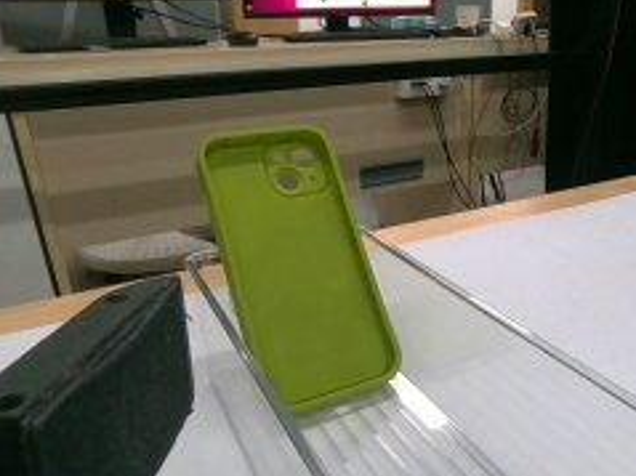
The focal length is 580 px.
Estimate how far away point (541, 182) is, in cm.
194.9
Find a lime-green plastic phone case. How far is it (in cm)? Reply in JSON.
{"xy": [315, 323], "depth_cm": 30.5}
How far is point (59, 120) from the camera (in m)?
1.243
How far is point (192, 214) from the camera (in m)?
1.465
